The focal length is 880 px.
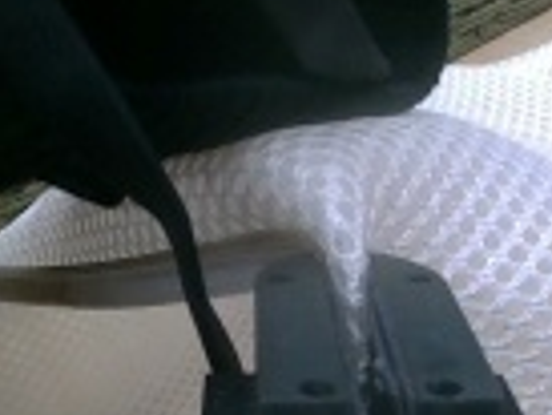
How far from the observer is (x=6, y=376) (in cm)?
20.9

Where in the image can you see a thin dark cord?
(191, 263)

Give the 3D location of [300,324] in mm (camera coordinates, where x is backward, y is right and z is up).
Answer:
(-95, 3, -13)

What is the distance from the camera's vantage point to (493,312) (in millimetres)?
166

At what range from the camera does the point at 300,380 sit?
0.271 feet

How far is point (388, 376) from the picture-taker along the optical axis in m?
0.086

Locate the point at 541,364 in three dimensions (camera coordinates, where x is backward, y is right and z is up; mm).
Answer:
(-164, 50, -30)

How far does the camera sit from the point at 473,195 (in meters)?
0.174

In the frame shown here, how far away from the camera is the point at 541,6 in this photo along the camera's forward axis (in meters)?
0.392

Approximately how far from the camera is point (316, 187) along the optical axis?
14.3cm

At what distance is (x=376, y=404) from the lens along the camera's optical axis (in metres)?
0.086
